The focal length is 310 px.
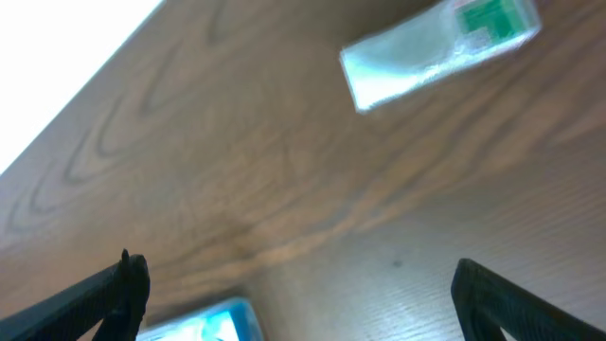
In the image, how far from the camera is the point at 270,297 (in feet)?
1.022

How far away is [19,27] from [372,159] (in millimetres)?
384

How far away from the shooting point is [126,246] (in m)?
0.411

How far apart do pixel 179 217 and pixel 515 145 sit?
34.3cm

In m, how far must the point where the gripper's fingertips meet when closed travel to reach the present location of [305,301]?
0.220

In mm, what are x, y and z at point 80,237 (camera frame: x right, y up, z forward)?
(-330, -102, 458)

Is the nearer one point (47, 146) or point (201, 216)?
point (201, 216)

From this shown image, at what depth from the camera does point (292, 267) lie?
301mm

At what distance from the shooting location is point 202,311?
0.350 metres

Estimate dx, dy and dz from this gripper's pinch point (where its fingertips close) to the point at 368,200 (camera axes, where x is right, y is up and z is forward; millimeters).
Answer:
(60, 8, 173)

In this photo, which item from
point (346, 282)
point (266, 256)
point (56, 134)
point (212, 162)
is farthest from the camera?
point (56, 134)

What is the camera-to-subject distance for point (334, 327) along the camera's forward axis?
281 mm

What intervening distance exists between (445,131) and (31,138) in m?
0.613

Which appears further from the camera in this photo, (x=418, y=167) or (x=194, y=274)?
(x=194, y=274)

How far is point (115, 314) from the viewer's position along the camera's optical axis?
0.082 meters

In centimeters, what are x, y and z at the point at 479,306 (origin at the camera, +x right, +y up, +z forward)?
(4.8, -3.7, 8.2)

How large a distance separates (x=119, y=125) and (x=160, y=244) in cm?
17.4

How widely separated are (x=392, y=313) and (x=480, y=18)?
234mm

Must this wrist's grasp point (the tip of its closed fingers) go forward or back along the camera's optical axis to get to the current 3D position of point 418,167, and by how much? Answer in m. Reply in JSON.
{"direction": "forward", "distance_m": 0.154}

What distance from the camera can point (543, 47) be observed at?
0.213 metres

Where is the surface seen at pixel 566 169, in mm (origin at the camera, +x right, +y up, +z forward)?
(181, 0, 207)

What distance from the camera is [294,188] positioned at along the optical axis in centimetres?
30.0

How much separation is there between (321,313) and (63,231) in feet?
1.437

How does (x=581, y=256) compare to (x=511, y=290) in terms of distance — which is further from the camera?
(x=581, y=256)

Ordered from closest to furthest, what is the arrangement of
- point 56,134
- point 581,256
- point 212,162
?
point 581,256, point 212,162, point 56,134

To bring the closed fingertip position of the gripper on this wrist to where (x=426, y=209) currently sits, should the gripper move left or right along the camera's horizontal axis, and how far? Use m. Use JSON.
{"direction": "right", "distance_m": 0.102}

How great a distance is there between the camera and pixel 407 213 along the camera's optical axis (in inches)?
9.97
